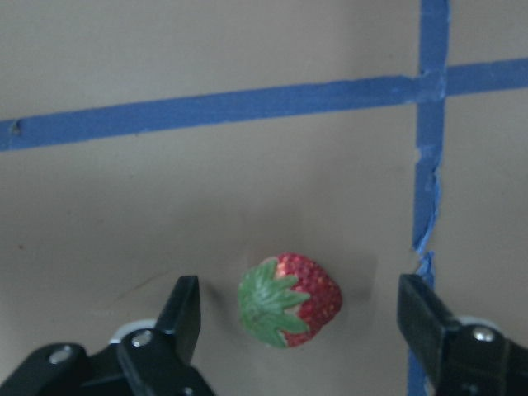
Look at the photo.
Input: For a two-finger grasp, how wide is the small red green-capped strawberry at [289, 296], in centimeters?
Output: 4 cm
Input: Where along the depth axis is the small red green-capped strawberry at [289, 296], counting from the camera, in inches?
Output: 5 in
